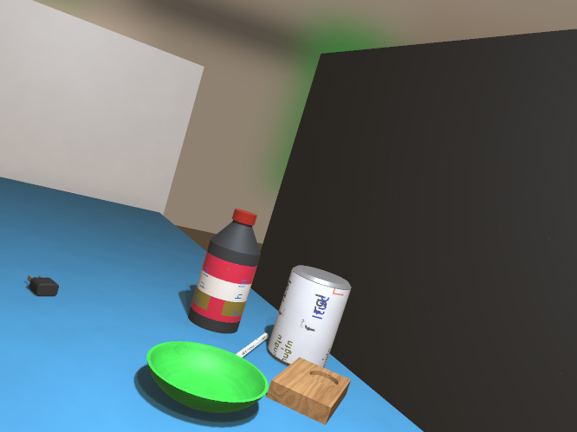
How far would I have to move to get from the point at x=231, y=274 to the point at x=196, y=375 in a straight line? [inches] ~6.4in
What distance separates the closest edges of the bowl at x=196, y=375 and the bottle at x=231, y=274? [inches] ~4.6in
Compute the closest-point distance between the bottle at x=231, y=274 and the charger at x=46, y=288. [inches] ~6.3in
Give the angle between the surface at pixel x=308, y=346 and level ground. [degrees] ~90°
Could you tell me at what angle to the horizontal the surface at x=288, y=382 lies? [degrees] ~1°
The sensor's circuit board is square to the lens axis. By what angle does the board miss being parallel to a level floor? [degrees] ~85°
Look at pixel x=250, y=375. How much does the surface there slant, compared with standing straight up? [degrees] ~32°
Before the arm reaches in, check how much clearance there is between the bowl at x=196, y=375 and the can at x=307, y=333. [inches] ~3.9in
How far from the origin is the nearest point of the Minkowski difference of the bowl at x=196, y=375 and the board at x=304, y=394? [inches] ~0.7in
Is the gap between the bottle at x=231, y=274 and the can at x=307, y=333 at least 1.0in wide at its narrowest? yep
